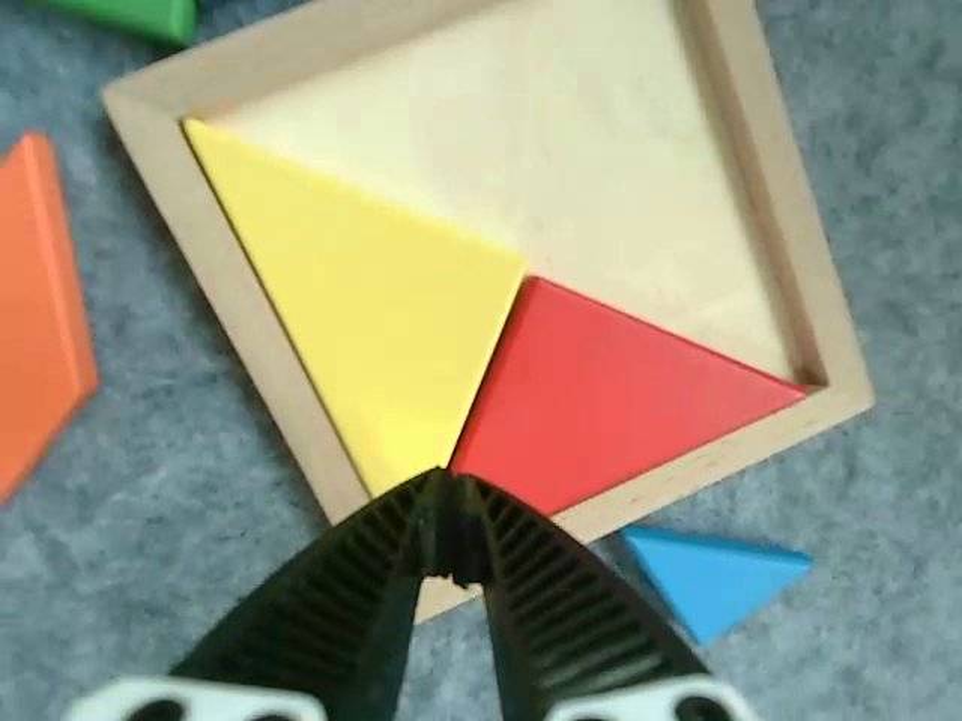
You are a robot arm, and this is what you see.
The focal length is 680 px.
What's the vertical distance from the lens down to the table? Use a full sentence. The camera is 14.5 cm above the table.
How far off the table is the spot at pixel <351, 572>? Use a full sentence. Measured up from the table, the spot at pixel <351, 572> is at 5.3 cm.
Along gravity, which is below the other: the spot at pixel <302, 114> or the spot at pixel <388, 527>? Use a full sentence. The one that's lower is the spot at pixel <302, 114>.
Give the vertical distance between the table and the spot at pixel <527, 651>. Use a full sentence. Measured up from the table, the spot at pixel <527, 651> is at 6.7 cm.
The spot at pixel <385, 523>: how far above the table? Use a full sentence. The spot at pixel <385, 523> is 4.3 cm above the table.
